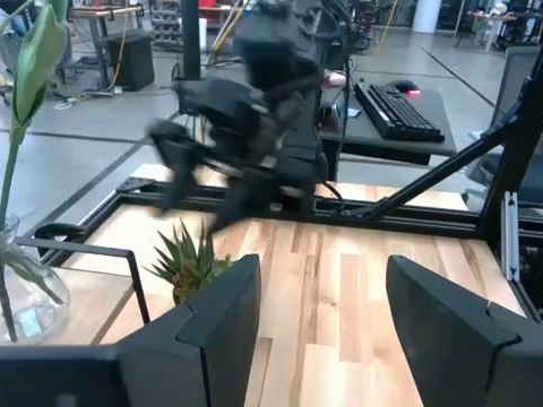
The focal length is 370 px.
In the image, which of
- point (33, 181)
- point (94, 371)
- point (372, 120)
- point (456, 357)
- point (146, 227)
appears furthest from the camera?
point (33, 181)

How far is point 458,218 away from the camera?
0.762 metres

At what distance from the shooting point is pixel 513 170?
0.598 m

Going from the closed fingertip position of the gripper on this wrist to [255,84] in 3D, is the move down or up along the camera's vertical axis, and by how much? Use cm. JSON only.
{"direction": "up", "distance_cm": 13.8}

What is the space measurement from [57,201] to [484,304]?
2.602 meters

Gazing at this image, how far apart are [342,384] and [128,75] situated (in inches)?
173.57

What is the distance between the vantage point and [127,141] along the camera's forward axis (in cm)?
315.9

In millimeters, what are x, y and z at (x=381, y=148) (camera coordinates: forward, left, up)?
(941, -288, 143)

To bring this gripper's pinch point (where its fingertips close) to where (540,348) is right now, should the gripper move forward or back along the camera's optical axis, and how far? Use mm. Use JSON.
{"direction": "back", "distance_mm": 55}

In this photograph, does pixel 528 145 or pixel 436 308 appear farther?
pixel 528 145

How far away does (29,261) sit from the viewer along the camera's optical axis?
0.975ft

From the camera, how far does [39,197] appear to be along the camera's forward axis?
233.8 cm

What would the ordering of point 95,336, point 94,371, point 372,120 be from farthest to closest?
point 372,120 → point 95,336 → point 94,371

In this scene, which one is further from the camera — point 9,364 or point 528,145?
point 528,145

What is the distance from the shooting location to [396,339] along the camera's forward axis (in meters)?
0.525

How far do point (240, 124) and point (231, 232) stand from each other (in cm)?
42.6

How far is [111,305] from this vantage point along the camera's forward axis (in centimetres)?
35.9

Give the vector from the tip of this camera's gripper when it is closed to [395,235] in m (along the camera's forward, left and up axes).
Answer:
(0.643, -0.243, -0.047)

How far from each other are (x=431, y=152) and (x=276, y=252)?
0.500m

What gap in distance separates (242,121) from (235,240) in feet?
1.351

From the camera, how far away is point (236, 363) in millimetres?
78

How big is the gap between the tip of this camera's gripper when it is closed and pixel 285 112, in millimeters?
285

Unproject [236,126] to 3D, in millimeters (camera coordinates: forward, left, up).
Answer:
(347, 32, 73)

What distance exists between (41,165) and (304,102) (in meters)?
2.861

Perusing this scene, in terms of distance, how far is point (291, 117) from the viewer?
37.6 centimetres

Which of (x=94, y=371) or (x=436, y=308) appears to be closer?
(x=94, y=371)

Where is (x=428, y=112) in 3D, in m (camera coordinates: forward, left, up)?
(1.069, -0.468, 0.272)
